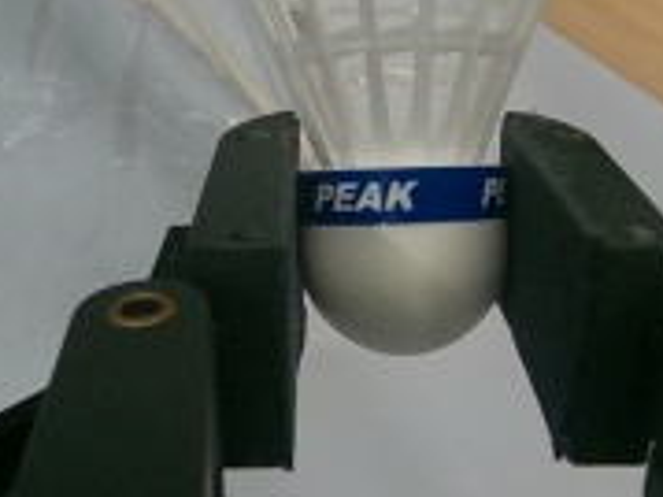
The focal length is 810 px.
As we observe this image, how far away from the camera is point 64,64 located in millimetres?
354

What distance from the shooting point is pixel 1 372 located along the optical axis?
0.281 m

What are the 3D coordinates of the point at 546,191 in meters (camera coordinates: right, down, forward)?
(0.023, -0.006, 0.087)

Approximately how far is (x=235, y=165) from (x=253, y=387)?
2.8cm

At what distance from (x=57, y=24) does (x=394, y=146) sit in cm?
31.5

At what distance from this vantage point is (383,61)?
0.097 m

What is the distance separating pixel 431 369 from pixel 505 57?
183 mm

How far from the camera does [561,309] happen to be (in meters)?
0.083

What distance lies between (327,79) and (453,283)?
0.096 ft

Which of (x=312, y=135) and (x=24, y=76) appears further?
(x=24, y=76)

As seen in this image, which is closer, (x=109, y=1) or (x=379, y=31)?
(x=379, y=31)

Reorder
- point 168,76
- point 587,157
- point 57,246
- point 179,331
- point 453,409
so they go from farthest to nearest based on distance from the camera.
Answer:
1. point 168,76
2. point 57,246
3. point 453,409
4. point 587,157
5. point 179,331

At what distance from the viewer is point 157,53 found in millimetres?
354

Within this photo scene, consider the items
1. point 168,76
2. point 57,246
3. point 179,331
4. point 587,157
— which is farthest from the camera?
point 168,76

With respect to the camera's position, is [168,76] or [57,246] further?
[168,76]

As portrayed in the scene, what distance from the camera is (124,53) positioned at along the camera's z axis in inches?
13.99

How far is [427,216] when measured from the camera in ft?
0.311

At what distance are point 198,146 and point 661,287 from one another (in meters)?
0.267

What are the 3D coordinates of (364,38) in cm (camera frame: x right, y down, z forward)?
(0.4, -2.6, 9.7)

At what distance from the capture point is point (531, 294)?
0.092m

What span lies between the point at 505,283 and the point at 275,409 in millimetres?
36

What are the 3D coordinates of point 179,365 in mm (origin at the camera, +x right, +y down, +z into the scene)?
(-12, 9, 66)

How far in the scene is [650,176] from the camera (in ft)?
0.992
